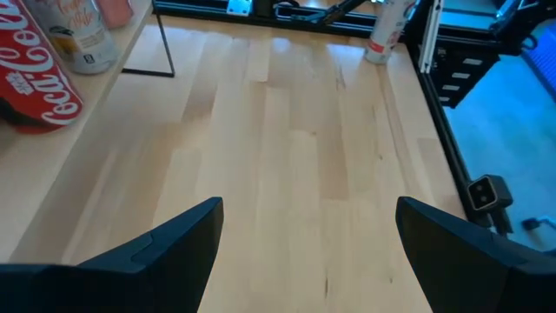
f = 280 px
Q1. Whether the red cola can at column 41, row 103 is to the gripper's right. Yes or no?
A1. no

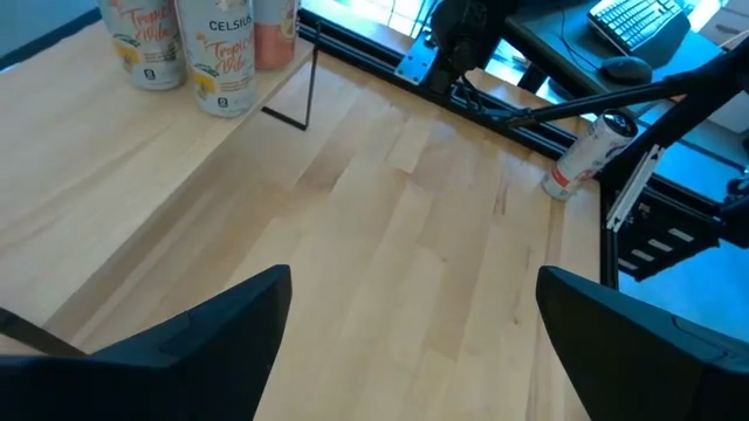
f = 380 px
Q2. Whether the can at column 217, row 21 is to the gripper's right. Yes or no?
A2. no

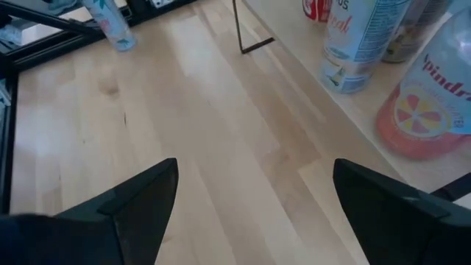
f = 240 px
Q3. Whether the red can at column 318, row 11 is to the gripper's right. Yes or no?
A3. yes

